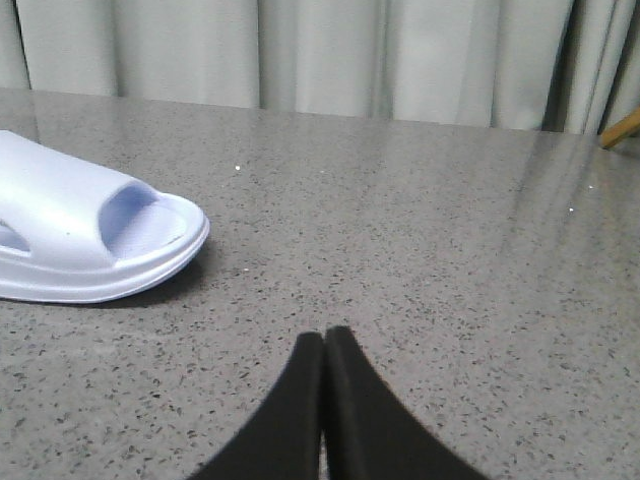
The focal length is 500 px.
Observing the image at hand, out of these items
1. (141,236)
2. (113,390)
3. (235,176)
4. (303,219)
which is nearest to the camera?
(113,390)

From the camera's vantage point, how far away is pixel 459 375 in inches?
8.75

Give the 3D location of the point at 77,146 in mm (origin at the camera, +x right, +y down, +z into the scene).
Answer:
(-211, -81, 437)

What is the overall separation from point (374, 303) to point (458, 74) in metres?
0.416

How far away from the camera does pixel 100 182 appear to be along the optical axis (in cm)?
26.8

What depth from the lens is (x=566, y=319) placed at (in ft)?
0.875

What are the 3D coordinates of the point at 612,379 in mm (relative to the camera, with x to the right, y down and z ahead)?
(133, 64, 228)

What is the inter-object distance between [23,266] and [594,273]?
32.2 centimetres

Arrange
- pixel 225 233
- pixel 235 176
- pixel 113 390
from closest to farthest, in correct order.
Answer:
pixel 113 390 < pixel 225 233 < pixel 235 176

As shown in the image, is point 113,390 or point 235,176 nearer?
point 113,390

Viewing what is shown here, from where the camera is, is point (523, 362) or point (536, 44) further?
point (536, 44)

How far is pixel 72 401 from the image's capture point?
0.194 meters

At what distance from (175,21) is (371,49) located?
0.224 metres

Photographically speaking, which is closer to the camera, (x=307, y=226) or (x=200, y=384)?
(x=200, y=384)

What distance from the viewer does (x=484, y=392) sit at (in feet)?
0.706

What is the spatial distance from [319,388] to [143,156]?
0.388 meters

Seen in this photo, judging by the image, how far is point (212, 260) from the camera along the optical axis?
0.291m

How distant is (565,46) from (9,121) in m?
0.611

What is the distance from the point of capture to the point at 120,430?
0.184 metres

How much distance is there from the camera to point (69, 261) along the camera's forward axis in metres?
0.234

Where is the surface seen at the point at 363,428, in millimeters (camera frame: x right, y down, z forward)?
(6, 28, 74)

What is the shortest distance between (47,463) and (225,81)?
496 mm

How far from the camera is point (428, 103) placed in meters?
0.605
